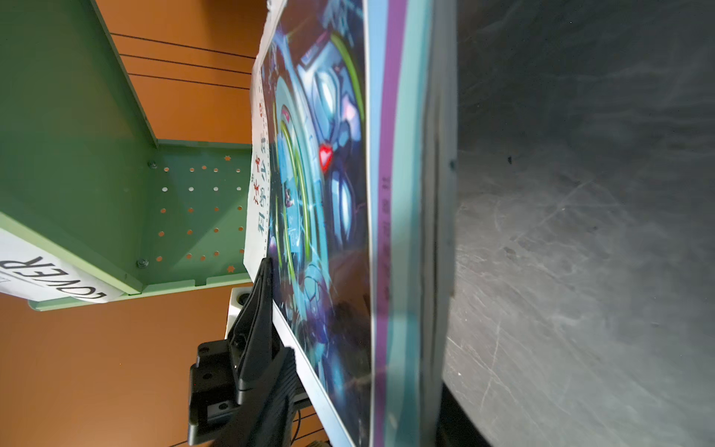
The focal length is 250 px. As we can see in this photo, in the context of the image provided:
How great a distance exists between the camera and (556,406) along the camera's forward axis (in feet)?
0.47

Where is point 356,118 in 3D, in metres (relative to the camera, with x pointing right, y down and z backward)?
(0.002, -0.028, -0.076)

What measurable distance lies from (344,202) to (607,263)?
0.13 meters

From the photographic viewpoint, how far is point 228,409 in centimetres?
17.1

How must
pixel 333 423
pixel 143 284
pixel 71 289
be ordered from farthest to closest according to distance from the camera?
pixel 143 284
pixel 71 289
pixel 333 423

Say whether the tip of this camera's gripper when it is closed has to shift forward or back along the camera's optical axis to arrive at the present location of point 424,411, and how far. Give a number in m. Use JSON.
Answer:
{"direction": "back", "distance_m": 0.032}

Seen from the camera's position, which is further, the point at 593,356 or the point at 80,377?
the point at 80,377

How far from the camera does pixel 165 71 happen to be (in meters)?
0.48

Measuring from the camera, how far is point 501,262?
171 mm

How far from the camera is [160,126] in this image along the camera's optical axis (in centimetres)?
58.7

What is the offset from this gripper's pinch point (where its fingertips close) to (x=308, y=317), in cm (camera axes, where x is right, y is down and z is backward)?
(-2.2, -0.3, -3.3)

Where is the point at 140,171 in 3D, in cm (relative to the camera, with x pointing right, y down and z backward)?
(-25.8, -5.4, -31.0)

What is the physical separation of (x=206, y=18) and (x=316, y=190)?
0.48 meters

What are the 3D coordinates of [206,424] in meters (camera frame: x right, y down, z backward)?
(-0.092, 0.124, -0.162)

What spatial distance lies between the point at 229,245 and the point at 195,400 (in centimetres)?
18.4

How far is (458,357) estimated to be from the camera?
0.694 ft

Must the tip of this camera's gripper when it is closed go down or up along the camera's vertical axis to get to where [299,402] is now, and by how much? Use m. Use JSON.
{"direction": "down", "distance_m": 0.077}

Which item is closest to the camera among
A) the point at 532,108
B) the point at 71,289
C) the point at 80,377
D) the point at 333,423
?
the point at 333,423

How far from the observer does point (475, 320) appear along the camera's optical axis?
193 mm

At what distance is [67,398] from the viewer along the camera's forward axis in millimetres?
541

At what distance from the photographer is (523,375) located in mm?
160

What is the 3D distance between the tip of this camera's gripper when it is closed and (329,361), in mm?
20

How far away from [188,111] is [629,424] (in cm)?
73.9

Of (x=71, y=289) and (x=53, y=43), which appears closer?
(x=53, y=43)

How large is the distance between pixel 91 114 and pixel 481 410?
0.40 meters

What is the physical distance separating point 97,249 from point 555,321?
1.133 feet
